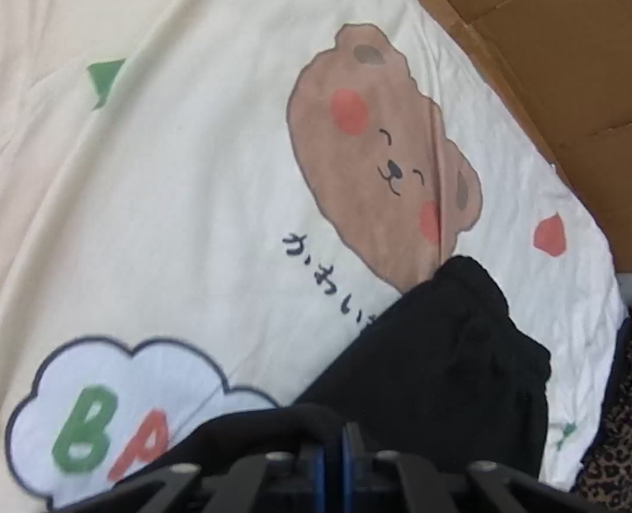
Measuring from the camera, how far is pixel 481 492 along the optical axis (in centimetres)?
7.4

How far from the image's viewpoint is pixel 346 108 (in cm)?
31.9

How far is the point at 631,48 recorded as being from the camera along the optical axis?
0.374 meters

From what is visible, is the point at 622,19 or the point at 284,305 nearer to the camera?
the point at 284,305

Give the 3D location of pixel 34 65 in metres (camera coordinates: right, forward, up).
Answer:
(-0.161, 0.196, 0.119)

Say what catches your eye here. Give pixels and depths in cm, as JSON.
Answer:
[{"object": "cream bedsheet", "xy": [167, 165], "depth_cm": 23.7}]

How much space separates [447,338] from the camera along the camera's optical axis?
0.284 meters

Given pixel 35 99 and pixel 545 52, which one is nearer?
pixel 35 99

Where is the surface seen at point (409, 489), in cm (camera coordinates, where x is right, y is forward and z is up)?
(1.9, 7.7, -4.6)

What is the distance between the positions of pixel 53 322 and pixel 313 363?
0.159 metres

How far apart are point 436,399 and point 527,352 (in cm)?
11.2

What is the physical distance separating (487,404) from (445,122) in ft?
0.828

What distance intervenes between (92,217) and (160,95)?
8.5 cm

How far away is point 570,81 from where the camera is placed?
17.97 inches

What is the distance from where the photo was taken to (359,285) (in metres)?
0.299

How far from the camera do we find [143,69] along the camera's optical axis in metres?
0.233

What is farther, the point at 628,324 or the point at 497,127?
the point at 628,324

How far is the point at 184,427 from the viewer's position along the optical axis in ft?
0.713
